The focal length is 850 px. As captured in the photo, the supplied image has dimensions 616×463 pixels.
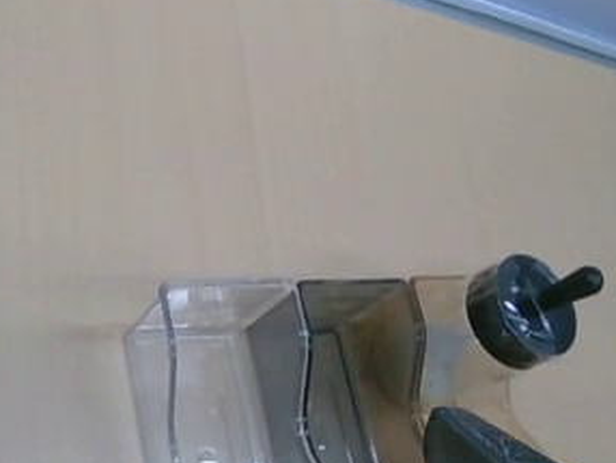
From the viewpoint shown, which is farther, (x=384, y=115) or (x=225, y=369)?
(x=384, y=115)

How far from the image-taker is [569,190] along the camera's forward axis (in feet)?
2.421

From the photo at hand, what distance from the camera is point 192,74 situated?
56.5cm

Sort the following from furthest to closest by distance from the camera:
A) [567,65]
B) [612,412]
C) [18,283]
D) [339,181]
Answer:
1. [567,65]
2. [612,412]
3. [339,181]
4. [18,283]

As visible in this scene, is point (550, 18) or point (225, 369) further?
point (550, 18)

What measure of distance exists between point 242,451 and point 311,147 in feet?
0.743

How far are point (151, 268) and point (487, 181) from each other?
309mm

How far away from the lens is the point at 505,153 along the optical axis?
2.329 feet

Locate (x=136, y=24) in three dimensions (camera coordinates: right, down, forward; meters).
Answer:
(-0.112, -0.133, 0.557)

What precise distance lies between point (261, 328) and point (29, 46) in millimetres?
218

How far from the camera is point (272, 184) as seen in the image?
22.11 inches

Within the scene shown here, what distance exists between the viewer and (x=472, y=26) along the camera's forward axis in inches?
30.03

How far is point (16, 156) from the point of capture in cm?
46.7

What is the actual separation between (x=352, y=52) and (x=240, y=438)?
12.77 inches

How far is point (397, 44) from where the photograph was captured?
0.695 meters

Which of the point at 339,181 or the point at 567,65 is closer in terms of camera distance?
the point at 339,181

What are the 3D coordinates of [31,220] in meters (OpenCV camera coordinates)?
(-0.152, -0.006, 0.455)

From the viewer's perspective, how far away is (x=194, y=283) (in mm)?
437

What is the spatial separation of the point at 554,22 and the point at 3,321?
2.023ft

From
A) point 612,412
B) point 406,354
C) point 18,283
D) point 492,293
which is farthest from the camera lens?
point 612,412

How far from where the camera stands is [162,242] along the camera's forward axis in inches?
19.50

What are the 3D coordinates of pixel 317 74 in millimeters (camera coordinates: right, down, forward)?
(5, -112, 630)

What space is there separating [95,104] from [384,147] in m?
0.222
